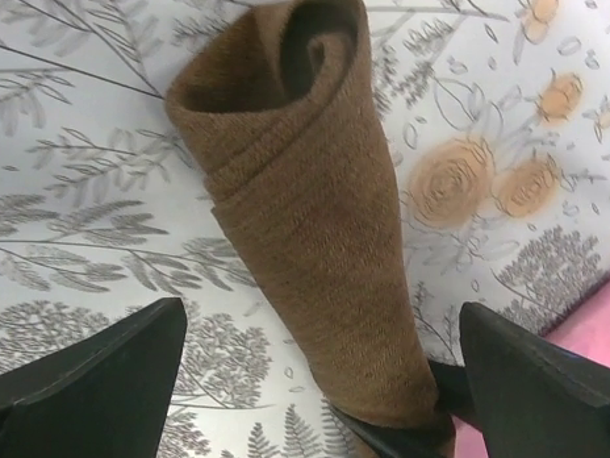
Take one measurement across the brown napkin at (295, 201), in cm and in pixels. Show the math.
True size ≈ 14.4 cm
Edge pixels: (255, 8), (339, 407)
Size in the image = √((339 - 255)² + (407 - 8)²) = 408 px
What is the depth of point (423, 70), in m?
0.18
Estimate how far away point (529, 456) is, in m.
0.10
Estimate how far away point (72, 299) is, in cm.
17.5
